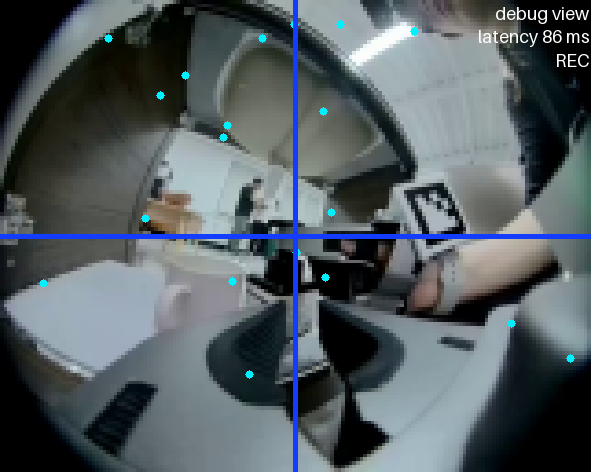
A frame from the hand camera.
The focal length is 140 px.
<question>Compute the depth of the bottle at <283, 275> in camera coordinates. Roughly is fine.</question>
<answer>142 mm</answer>
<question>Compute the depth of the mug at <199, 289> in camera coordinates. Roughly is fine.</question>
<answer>97 mm</answer>
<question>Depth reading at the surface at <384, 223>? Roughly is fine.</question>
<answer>102 mm</answer>
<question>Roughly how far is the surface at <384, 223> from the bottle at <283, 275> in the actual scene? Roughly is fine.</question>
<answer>108 mm</answer>
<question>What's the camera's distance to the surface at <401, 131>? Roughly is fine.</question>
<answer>287 mm</answer>
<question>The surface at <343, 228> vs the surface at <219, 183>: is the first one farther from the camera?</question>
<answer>No</answer>
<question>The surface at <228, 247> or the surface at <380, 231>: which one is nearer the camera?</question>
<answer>The surface at <380, 231></answer>
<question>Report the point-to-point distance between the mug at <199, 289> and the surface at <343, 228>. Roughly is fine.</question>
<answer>132 mm</answer>
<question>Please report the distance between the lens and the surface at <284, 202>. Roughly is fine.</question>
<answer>4426 mm</answer>
